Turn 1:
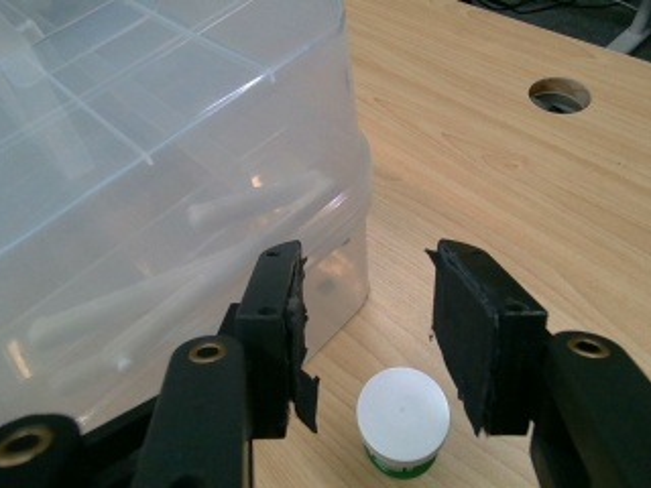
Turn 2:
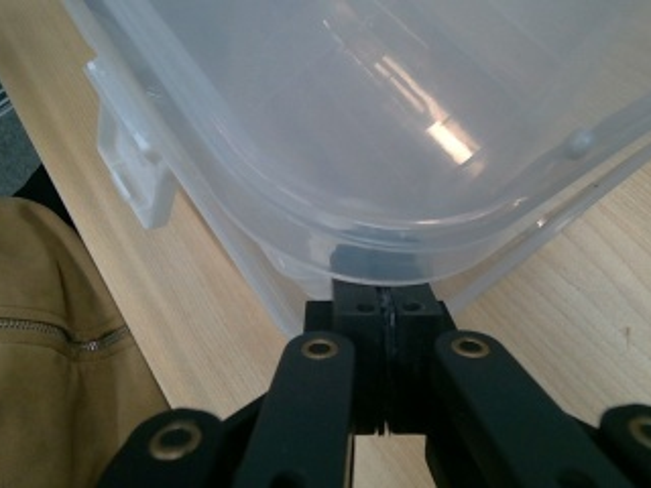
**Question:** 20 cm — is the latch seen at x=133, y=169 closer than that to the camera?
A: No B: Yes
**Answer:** A: No

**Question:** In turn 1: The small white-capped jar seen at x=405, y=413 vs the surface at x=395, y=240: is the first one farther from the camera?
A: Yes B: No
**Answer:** B: No

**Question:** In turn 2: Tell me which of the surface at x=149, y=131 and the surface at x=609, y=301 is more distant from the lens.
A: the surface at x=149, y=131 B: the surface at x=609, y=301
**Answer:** B: the surface at x=609, y=301

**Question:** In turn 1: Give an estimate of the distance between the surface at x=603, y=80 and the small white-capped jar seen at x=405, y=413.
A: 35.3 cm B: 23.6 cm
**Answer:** A: 35.3 cm

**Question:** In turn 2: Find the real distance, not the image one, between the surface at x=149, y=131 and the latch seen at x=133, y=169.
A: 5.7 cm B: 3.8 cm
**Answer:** A: 5.7 cm

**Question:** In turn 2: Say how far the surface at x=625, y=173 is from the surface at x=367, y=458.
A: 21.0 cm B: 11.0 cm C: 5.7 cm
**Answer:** A: 21.0 cm

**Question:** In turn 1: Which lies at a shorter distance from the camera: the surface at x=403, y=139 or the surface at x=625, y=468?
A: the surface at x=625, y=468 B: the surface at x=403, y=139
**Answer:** A: the surface at x=625, y=468

